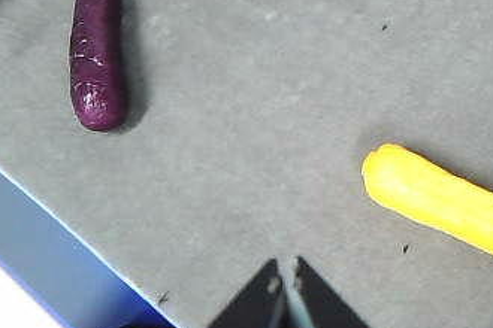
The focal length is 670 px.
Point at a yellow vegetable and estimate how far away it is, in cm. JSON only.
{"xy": [468, 206], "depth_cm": 39.8}
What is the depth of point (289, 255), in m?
0.439
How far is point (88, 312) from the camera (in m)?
1.145
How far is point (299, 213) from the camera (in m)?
0.448
